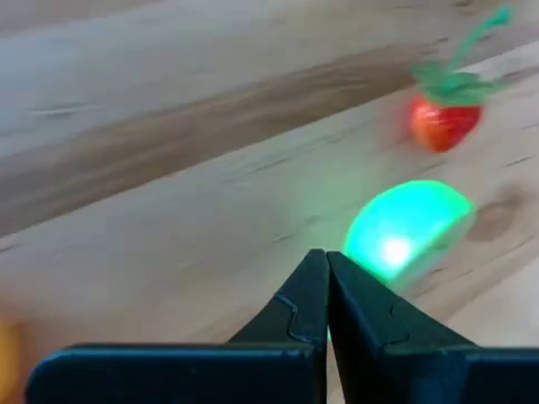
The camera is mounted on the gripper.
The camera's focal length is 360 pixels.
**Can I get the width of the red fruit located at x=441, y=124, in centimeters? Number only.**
2.1

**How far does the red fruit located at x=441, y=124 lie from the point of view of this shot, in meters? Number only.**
0.117

